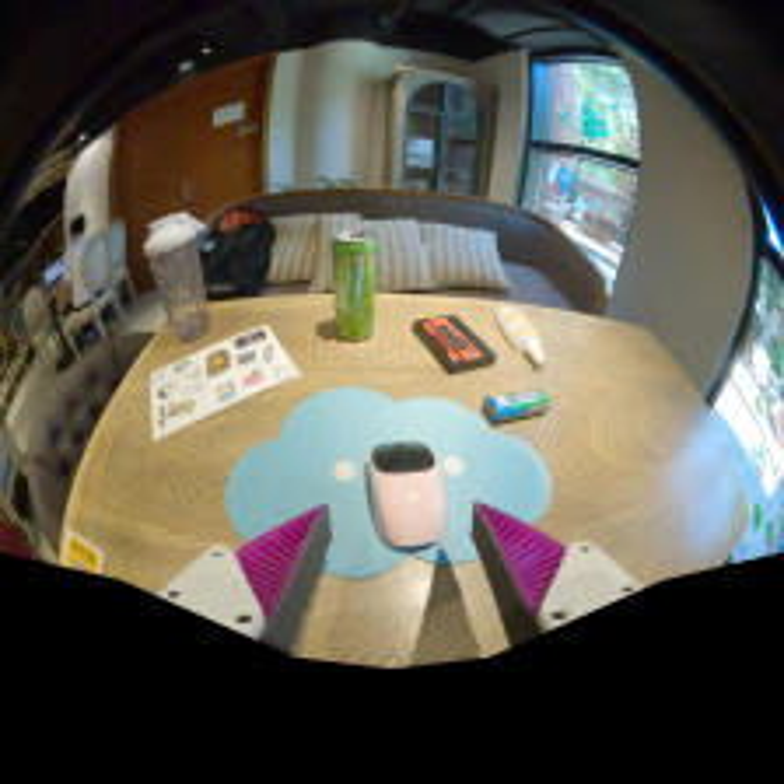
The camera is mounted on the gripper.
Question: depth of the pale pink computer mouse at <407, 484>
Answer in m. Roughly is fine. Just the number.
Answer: 0.24

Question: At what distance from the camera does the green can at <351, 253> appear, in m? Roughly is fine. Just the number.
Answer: 0.35

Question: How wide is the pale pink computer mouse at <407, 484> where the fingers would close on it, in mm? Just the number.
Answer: 57

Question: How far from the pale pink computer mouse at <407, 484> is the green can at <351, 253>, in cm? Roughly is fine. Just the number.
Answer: 28

